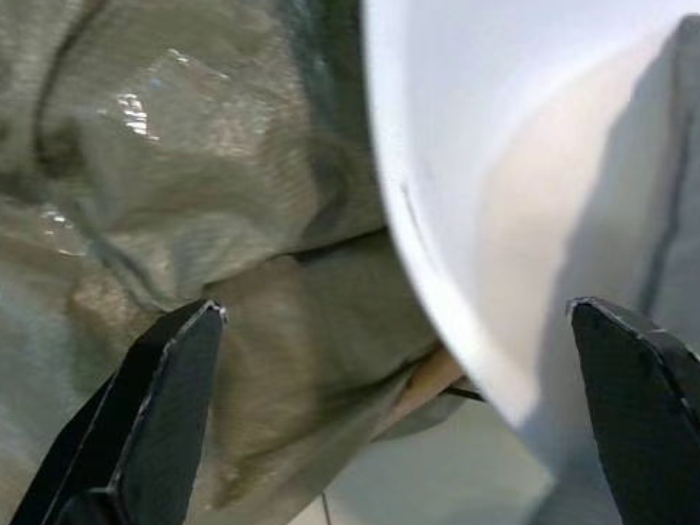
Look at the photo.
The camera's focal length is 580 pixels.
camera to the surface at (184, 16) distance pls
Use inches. 8.4 in
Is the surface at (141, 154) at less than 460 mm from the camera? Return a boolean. true
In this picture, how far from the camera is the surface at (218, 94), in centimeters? 21.6 cm
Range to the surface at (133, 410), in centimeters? 7.6 cm
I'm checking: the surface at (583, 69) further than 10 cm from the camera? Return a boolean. true
